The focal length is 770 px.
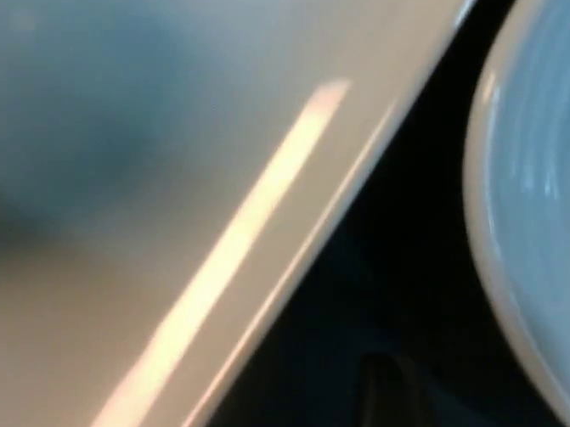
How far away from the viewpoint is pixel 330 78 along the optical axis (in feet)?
0.463

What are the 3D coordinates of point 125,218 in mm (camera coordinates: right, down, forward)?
(-30, 1, 142)

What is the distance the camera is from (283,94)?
142 millimetres

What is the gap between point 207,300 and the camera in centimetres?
14.1

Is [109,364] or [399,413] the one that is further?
[109,364]

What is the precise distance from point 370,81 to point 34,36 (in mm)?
60

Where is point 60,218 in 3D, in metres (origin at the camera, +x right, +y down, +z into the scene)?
(-0.041, 0.001, 0.140)

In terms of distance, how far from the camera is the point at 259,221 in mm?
141

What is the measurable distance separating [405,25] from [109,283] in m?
0.071

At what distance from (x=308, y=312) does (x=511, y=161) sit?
0.162 ft

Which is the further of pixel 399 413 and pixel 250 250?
pixel 250 250

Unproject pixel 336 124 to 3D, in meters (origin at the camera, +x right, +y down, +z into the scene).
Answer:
(0.009, -0.016, 0.141)

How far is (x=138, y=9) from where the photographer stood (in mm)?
137

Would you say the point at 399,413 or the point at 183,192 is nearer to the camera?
the point at 399,413

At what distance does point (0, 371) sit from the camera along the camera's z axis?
138 millimetres

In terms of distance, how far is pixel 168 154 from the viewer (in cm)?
14.3

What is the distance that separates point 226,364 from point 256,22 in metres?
0.063

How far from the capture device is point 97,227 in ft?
0.465

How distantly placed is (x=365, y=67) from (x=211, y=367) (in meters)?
0.061

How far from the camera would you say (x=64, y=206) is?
14.0 cm

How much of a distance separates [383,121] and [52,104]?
59 mm
